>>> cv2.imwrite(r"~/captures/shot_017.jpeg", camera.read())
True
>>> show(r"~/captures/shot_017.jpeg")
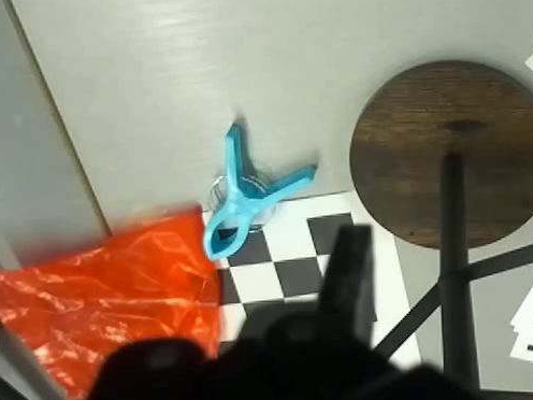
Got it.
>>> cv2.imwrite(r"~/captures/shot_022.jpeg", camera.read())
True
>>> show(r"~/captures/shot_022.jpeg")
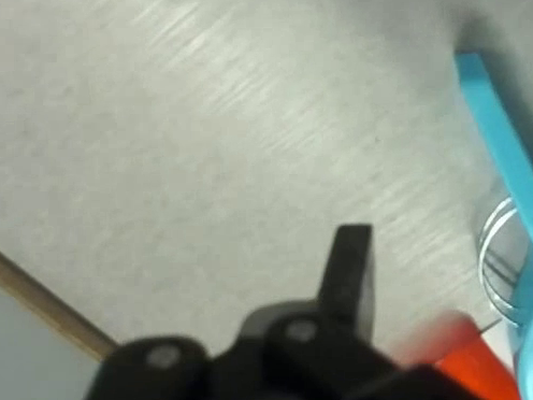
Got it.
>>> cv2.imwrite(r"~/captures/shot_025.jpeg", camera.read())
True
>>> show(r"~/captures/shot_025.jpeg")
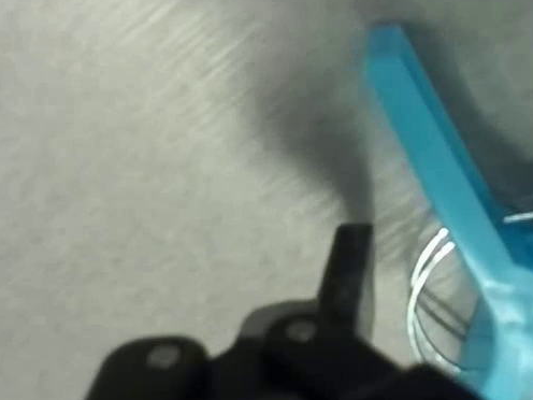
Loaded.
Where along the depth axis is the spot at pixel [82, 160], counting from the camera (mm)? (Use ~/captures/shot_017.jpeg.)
709 millimeters

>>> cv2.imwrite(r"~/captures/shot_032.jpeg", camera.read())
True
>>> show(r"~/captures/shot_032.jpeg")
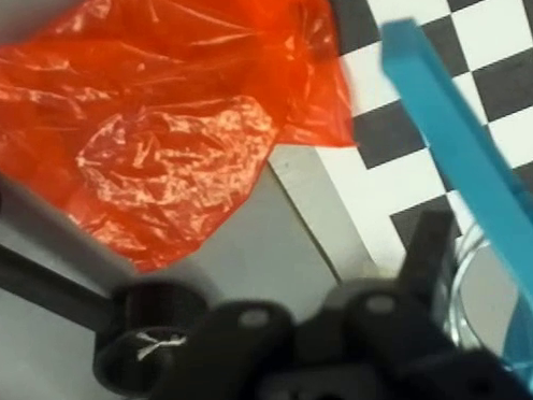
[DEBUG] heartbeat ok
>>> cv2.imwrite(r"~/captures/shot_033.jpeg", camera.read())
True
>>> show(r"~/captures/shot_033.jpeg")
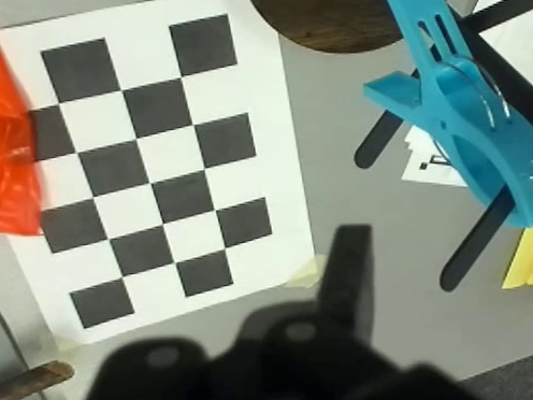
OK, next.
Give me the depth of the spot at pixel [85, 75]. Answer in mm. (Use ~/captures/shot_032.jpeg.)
410 millimeters

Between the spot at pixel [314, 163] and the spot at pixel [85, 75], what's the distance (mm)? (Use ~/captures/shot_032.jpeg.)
140 millimeters

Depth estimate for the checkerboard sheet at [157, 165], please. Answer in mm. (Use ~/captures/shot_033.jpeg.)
604 millimeters

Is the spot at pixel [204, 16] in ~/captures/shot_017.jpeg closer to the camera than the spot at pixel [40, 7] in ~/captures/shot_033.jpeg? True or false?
False

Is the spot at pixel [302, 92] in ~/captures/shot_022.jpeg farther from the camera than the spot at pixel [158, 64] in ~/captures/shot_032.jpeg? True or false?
False

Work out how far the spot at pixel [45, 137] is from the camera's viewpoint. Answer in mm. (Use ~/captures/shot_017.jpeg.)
702 millimeters

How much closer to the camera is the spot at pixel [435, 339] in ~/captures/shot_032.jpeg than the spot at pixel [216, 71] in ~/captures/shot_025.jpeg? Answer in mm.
37 millimeters

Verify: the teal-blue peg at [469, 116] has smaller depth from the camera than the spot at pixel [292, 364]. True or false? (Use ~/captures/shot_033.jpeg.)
False

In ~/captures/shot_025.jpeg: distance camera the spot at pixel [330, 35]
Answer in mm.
142 millimeters

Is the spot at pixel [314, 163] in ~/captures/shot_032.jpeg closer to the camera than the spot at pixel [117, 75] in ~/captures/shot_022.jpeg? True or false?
False

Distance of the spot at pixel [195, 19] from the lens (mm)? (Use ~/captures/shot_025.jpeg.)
144 millimeters

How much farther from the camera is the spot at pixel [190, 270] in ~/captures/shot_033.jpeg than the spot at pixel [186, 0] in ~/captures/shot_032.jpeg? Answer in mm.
273 millimeters

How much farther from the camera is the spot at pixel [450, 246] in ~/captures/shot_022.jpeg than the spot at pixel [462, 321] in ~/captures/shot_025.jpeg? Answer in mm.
52 millimeters

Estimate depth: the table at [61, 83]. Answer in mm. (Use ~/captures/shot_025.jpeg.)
153 millimeters

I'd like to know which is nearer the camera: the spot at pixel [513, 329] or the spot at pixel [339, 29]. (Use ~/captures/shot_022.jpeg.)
The spot at pixel [339, 29]

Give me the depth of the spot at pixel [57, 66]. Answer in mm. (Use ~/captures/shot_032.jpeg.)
406 millimeters

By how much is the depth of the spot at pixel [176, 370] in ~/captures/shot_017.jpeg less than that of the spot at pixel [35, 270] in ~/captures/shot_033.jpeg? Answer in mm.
522 millimeters

